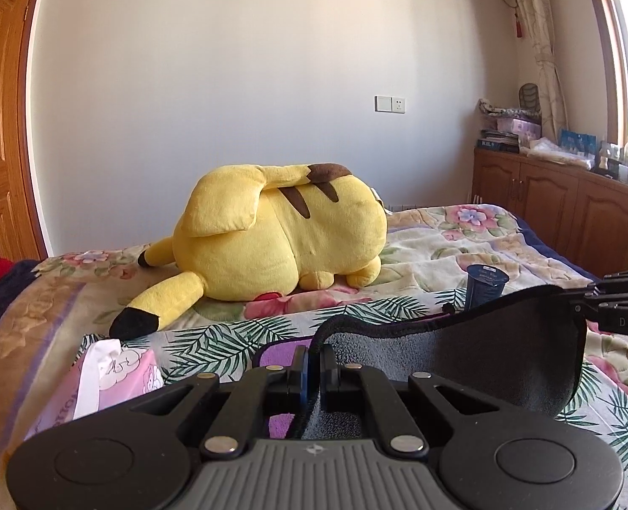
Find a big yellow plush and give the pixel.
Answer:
(280, 244)

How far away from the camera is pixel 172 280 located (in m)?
0.43

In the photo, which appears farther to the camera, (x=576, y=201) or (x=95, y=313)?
(x=576, y=201)

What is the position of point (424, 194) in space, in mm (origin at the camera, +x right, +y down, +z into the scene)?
(611, -343, 1654)

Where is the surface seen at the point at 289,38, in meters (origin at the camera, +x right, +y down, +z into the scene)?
(-0.116, -1.024, 1.220)

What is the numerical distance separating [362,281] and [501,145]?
55.86 inches

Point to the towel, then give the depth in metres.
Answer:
(474, 359), 0.182 metres

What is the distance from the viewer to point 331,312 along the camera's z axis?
43.0cm

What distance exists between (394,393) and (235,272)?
408 mm

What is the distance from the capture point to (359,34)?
4.174 feet

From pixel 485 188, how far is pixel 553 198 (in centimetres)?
50.2

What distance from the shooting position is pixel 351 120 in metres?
1.43

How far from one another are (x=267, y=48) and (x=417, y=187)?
1051mm

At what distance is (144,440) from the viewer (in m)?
0.05

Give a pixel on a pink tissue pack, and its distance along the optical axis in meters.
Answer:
(102,380), 0.215 meters

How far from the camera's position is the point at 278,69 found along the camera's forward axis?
1268 mm

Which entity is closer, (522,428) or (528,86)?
(522,428)

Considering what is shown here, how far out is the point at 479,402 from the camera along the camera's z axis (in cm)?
7.1

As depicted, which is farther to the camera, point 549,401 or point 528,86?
point 528,86

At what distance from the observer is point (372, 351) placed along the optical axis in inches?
6.31
